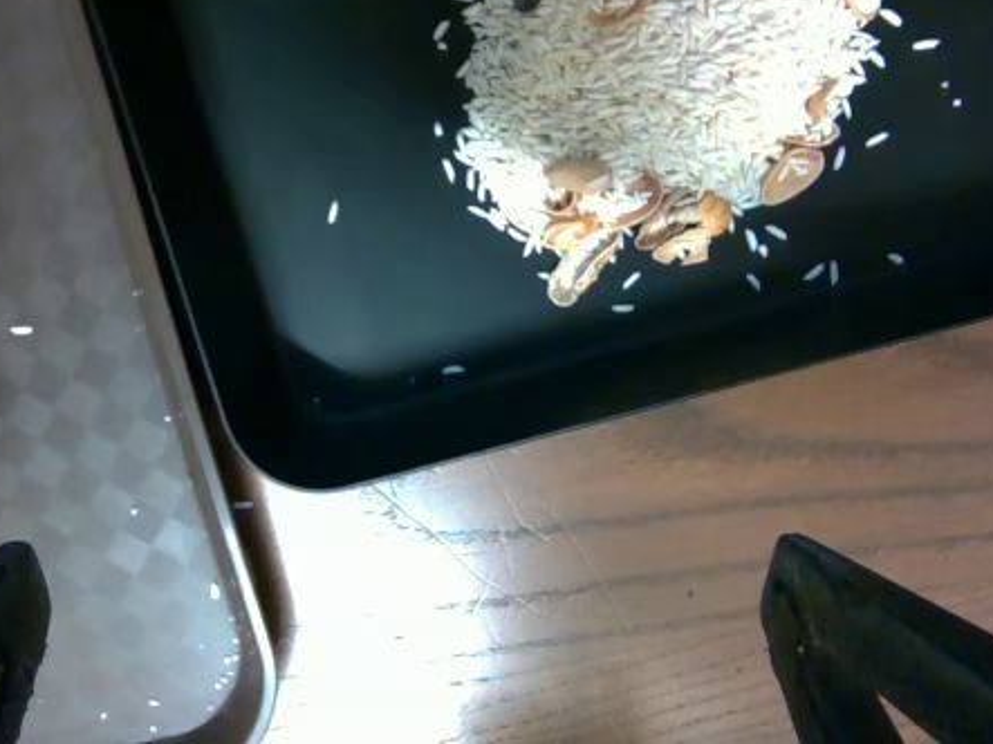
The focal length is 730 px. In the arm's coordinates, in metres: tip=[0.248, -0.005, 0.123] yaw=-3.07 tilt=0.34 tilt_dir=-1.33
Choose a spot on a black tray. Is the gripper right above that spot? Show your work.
Black tray: pixel (350, 341)
Going straight down, the gripper lands at: (417, 411)
Offset right in the image ≈ -0.021 m
Offset up in the image ≈ 0.021 m
Image right, in the arm's axes = (cos(yaw), sin(yaw)) = (cos(-3.07), sin(-3.07)) = (-0.997, -0.072)
Image up, in the arm's axes = (-sin(yaw), cos(yaw)) = (0.072, -0.997)
Move = offset right · image right + offset up · image up = -0.021 · (-0.997, -0.072) + 0.021 · (0.072, -0.997) = (0.022, -0.019) m
New position = tip + move = (0.248, -0.005) + (0.022, -0.019) = (0.270, -0.024) m
Distance to move = √(0.022² + (-0.019)²) = 0.029 m
Lined up (within 0.02 m)? 0.029 ≥ 0.02, so no
